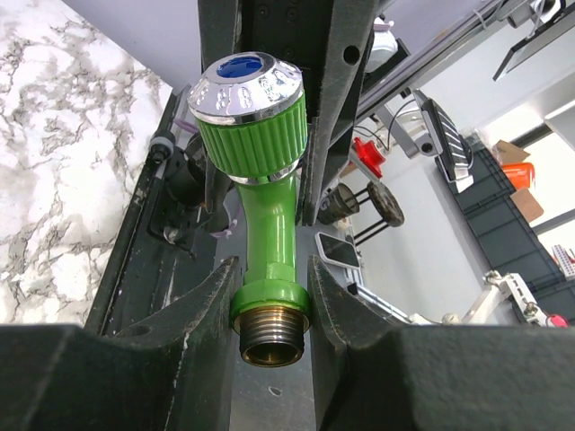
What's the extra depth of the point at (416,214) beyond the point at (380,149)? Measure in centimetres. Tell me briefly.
The point at (416,214) sits deeper in the scene than the point at (380,149), by 109.4 cm.
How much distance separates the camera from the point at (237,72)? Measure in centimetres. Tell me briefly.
The camera is separated from the point at (237,72) by 11.6 cm.
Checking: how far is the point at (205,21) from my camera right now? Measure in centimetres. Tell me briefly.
Measured from the camera, the point at (205,21) is 16.0 cm away.
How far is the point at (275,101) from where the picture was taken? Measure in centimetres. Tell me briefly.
The point at (275,101) lies at roughly 10.9 cm from the camera.
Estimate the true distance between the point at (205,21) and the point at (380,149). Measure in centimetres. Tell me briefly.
The point at (380,149) lies at a distance from the point at (205,21) of about 142.1 cm.
